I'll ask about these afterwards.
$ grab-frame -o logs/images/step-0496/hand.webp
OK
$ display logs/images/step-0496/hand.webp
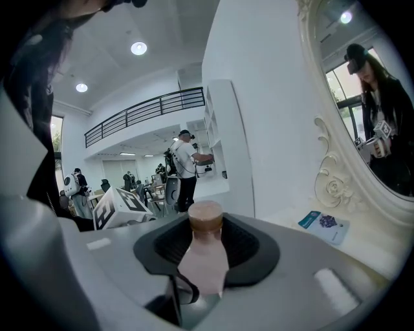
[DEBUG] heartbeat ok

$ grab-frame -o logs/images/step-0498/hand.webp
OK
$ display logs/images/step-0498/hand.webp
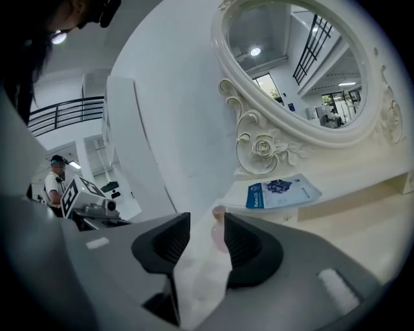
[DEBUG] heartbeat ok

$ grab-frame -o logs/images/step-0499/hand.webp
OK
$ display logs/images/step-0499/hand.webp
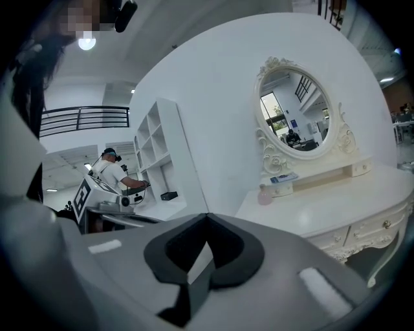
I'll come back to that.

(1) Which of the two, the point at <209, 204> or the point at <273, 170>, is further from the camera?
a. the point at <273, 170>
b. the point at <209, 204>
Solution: b.
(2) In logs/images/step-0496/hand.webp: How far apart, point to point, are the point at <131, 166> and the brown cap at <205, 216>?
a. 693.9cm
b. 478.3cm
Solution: a.
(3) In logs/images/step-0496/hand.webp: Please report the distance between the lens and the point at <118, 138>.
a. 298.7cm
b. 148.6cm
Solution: a.
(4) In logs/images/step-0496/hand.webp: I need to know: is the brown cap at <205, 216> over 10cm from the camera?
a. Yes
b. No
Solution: b.
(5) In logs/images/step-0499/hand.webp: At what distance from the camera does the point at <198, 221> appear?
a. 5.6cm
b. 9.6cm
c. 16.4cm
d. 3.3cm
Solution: b.
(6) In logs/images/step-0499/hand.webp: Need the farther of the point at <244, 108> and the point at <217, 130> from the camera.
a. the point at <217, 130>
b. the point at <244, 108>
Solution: a.
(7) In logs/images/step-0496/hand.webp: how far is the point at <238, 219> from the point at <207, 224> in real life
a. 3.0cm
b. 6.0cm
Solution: a.
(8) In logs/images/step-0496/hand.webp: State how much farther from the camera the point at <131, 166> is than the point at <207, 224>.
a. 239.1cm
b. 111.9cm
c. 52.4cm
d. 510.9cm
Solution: d.
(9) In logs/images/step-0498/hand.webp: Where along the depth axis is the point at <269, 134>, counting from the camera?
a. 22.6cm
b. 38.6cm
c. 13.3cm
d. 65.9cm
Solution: a.
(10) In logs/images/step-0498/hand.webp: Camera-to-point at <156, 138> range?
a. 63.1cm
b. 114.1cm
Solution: a.
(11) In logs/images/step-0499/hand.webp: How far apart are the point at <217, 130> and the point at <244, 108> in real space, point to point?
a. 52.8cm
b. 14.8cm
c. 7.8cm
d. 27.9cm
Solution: d.
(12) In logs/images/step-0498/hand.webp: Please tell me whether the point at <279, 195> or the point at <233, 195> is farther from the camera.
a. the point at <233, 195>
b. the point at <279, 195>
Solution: a.
